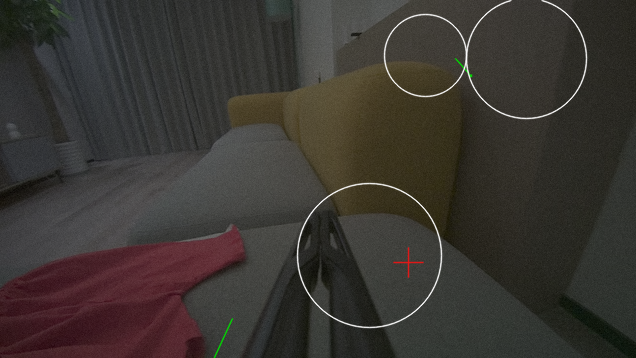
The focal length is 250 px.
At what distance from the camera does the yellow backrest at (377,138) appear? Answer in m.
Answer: 0.578
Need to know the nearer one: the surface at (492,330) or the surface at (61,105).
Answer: surface at (492,330)
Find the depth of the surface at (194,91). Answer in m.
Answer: 3.268
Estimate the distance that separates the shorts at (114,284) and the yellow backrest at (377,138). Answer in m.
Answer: 0.551
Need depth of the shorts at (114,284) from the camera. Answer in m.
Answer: 0.316
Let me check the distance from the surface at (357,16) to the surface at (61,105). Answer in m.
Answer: 3.479
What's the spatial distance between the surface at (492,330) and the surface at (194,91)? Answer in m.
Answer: 3.884
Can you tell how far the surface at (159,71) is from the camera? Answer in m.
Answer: 3.107
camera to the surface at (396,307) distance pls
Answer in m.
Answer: 0.286
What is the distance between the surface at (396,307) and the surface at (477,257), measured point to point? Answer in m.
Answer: 0.511
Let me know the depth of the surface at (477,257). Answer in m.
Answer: 0.663
